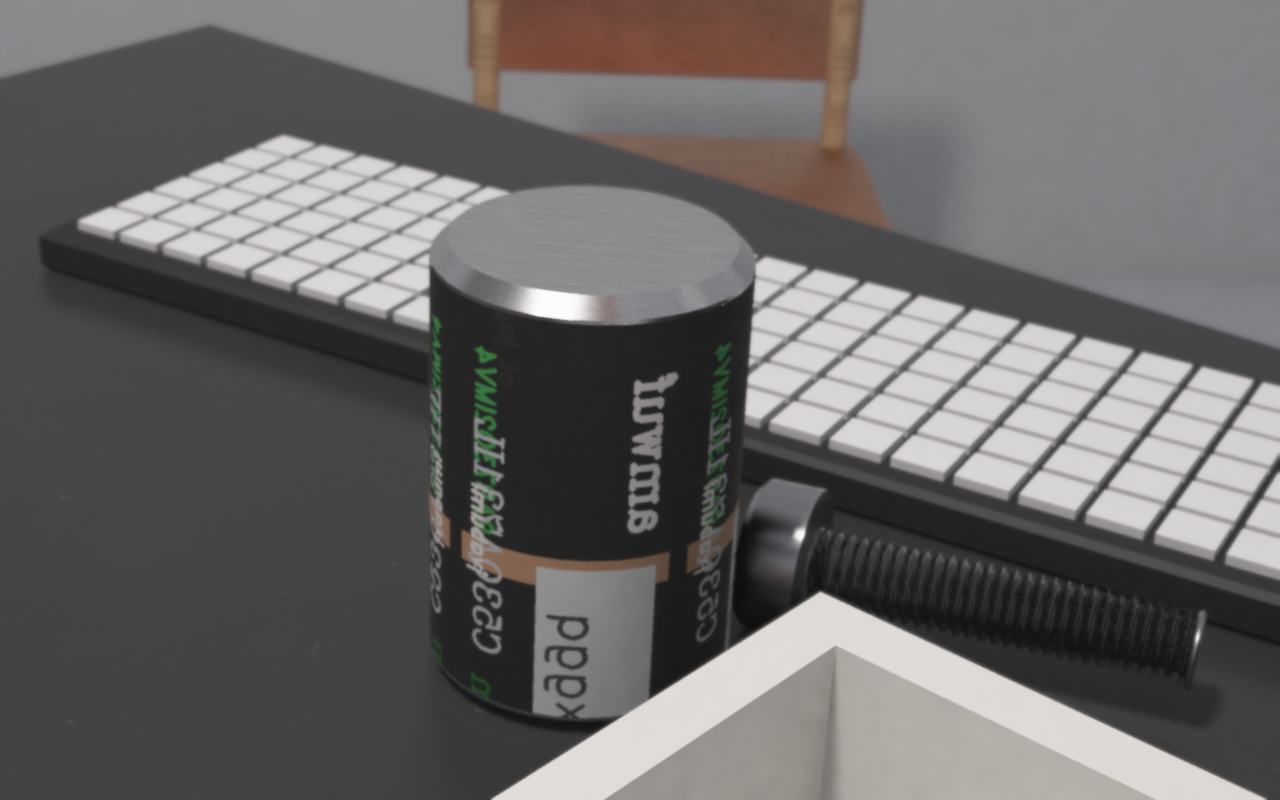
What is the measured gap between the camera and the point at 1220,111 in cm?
303.2

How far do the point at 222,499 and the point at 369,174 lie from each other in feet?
0.717

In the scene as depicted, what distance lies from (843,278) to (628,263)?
24.9cm

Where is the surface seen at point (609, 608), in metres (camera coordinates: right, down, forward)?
(-0.007, 0.047, 0.462)

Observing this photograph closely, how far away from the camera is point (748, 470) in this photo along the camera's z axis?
58.8 cm

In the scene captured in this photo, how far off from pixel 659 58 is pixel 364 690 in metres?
1.760

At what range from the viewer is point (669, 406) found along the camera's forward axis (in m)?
0.444

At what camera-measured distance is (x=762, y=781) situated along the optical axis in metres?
0.375

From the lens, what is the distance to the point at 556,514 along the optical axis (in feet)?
1.481

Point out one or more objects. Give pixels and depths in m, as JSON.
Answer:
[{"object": "keyboard", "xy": [823, 379], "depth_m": 0.616}]

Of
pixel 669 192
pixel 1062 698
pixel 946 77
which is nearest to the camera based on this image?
pixel 1062 698

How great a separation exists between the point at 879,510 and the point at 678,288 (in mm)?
155

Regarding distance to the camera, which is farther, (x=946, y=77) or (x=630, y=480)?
(x=946, y=77)

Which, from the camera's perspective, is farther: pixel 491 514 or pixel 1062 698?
pixel 1062 698

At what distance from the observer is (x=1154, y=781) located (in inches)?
13.62

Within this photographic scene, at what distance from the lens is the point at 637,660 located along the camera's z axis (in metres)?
0.471

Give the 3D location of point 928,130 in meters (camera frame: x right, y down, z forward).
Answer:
(0.427, -0.399, 3.027)

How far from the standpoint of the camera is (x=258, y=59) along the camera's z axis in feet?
3.060
